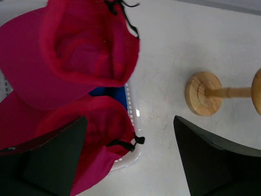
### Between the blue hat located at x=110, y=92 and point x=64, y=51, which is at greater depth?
the blue hat located at x=110, y=92

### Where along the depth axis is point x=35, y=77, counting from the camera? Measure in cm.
28.8cm

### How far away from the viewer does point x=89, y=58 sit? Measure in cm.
31.2cm

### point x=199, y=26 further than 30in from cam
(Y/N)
N

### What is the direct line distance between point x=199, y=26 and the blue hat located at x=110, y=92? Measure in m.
0.418m

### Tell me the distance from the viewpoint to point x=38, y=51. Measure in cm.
29.1cm

